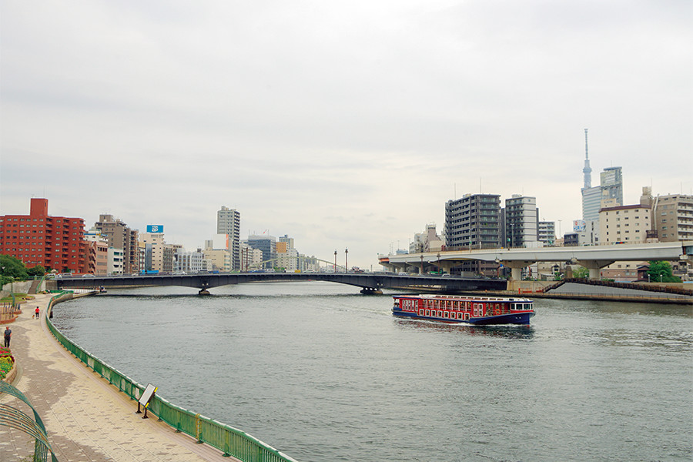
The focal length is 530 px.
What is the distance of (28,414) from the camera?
24.7 metres

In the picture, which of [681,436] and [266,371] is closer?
[681,436]

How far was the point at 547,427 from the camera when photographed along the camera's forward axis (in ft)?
98.8

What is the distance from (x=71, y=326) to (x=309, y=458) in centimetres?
6300

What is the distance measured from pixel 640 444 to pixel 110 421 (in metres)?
26.4

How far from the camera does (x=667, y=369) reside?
1766 inches

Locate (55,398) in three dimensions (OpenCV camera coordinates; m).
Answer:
(-15.38, 8.86, 27.98)

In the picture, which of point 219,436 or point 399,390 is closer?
point 219,436

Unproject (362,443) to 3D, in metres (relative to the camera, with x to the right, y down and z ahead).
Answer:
(0.82, 10.99, 27.39)

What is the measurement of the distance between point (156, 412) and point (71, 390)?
8409 millimetres

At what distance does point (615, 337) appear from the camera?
6312cm

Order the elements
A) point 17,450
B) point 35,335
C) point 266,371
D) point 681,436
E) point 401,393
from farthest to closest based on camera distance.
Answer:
point 35,335 > point 266,371 > point 401,393 > point 681,436 > point 17,450

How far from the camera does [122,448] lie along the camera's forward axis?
20.5 m

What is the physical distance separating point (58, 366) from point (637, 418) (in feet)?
126

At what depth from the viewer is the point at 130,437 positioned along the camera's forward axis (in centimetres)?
2188

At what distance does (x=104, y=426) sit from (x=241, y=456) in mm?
8073

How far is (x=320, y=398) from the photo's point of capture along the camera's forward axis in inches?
1399

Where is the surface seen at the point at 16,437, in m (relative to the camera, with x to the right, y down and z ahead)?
(-13.65, 8.55, 21.88)

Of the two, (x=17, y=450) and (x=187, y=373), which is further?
(x=187, y=373)

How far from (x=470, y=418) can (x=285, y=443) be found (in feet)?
37.8

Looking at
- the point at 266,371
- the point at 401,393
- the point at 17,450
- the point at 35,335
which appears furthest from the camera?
the point at 35,335

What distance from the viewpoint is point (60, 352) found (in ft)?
144

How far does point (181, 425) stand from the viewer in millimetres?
22688
